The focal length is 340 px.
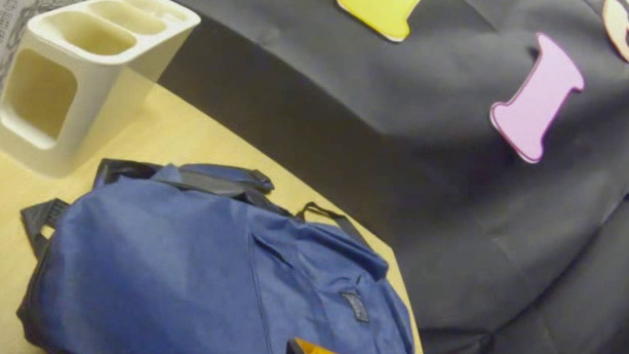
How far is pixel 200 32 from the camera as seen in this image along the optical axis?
1.944 ft

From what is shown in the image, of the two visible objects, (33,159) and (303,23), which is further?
(303,23)

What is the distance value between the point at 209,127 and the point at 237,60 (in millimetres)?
164

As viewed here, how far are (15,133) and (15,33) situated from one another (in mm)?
120

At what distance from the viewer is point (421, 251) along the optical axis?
765 mm

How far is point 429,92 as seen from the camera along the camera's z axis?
634 millimetres

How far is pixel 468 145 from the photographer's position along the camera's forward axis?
0.67 metres

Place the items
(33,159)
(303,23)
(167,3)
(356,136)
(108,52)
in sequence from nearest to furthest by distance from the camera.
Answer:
1. (33,159)
2. (108,52)
3. (167,3)
4. (303,23)
5. (356,136)

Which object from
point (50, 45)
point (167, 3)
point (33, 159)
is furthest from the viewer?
point (167, 3)

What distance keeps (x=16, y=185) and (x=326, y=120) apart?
54.6 cm

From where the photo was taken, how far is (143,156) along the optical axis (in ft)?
1.25

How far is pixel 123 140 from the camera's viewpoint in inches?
15.07

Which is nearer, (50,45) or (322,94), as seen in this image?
(50,45)

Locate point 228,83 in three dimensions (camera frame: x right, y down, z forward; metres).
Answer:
(-0.157, -0.214, 0.636)

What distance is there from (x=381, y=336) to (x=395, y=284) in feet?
0.92

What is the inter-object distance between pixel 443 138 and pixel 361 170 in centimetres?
19.5

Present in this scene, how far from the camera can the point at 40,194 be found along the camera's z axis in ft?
0.74

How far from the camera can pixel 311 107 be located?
2.139 ft

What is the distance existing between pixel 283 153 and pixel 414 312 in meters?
0.58

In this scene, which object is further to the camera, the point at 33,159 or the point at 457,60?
the point at 457,60

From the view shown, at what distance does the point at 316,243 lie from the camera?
0.38 metres

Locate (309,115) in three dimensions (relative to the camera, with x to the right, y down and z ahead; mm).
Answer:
(-5, -137, 660)

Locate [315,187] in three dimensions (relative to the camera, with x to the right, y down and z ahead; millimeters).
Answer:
(3, 23, 726)
